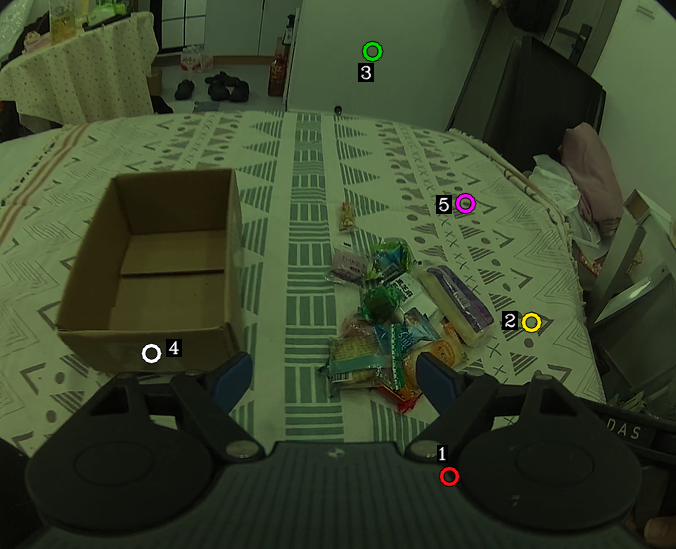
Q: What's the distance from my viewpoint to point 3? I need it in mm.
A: approximately 1229 millimeters
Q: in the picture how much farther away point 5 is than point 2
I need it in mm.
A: approximately 140 millimeters
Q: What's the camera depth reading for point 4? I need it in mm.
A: approximately 206 millimeters
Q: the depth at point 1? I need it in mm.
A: approximately 50 millimeters
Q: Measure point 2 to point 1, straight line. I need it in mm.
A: approximately 404 millimeters
